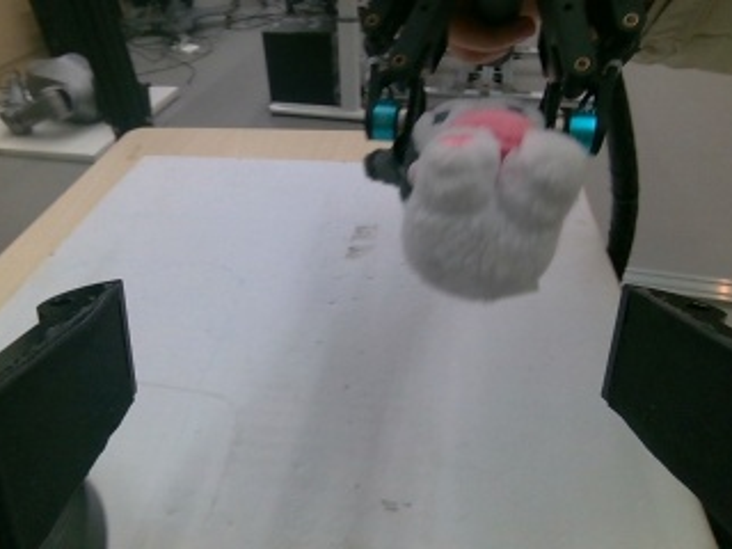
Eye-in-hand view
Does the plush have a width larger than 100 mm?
No

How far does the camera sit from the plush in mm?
141

